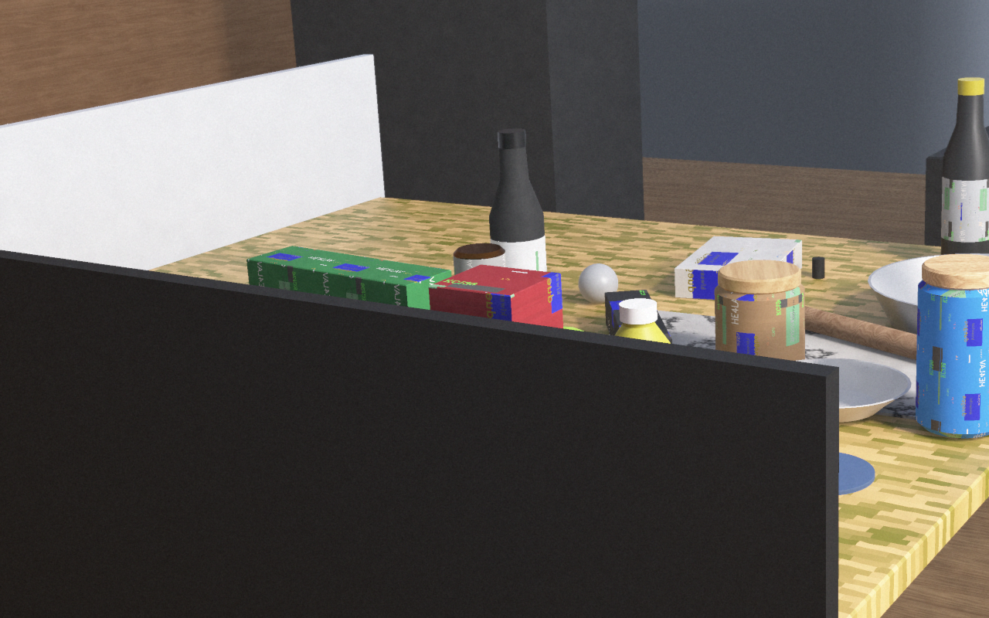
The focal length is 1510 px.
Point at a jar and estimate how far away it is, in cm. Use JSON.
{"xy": [760, 309], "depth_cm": 144.9}
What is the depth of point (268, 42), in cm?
494.7
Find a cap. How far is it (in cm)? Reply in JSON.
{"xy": [818, 267], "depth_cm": 183.3}
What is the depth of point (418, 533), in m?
1.138
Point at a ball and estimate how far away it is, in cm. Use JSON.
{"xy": [597, 283], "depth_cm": 176.4}
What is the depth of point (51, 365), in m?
1.348
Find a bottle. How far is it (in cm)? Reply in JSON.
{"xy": [966, 175], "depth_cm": 178.6}
